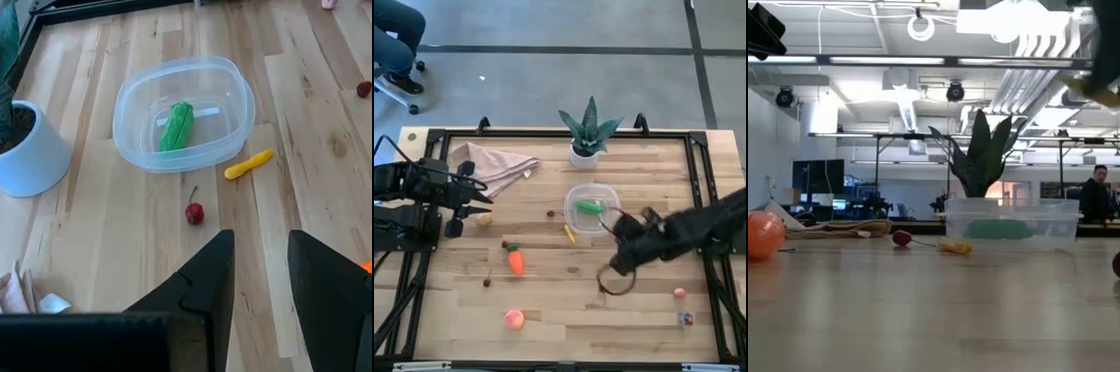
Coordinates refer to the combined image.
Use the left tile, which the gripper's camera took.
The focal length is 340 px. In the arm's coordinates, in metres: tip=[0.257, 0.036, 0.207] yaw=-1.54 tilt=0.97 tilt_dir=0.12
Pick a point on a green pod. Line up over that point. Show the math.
Green pod: at (177, 125)
Where the gripper would land: (280, 359)
Error right in the picture ≈ -0.114 m
Error up in the picture ≈ 0.271 m
Picture right, in the arm's axes = (cos(yaw), sin(yaw)) = (cos(-1.54), sin(-1.54)) = (0.031, -1.000)
Picture up, in the arm's axes = (-sin(yaw), cos(yaw)) = (1.000, 0.031)
Move = error right × picture right + error up × picture up = -0.114 × (0.031, -1.000) + 0.271 × (1.000, 0.031) = (0.267, 0.122) m
New position = tip + move = (0.257, 0.036) + (0.267, 0.122) = (0.524, 0.158) m
Length of the move = √(0.267² + 0.122²) = 0.294 m
Already lined up (within 0.02 m)? 0.294 ≥ 0.02, so no
